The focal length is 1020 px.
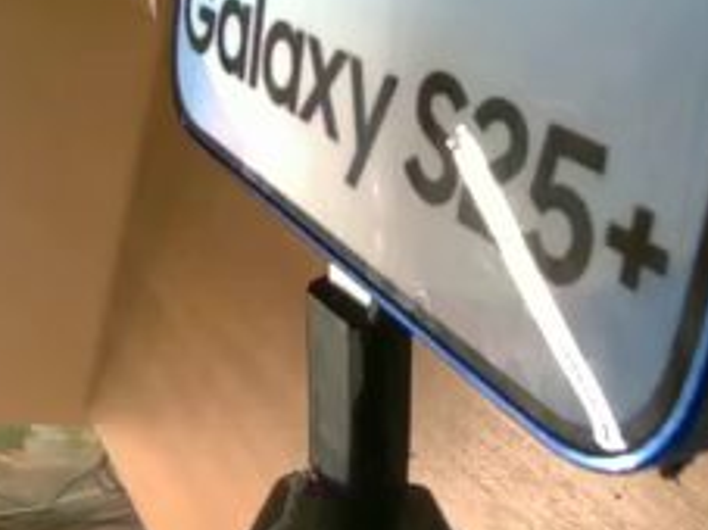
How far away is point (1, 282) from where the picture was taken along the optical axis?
34.78 inches

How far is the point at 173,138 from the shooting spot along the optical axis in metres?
0.820

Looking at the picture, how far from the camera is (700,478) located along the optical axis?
1.171 feet

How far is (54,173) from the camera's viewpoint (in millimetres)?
860

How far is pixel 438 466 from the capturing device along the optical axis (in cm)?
48.7

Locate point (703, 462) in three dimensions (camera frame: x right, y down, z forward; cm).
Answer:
(12.1, 6.8, 35.7)

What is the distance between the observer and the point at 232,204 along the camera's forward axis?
71.6 centimetres

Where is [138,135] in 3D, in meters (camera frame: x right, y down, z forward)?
(-0.186, -0.113, 0.875)

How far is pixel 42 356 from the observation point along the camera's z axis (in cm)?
92.8

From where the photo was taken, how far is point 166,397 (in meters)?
0.789

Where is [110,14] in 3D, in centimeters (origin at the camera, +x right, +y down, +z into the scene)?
(-20.0, -20.8, 82.2)

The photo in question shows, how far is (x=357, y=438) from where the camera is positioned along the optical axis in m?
0.088

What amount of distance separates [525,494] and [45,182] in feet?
1.853
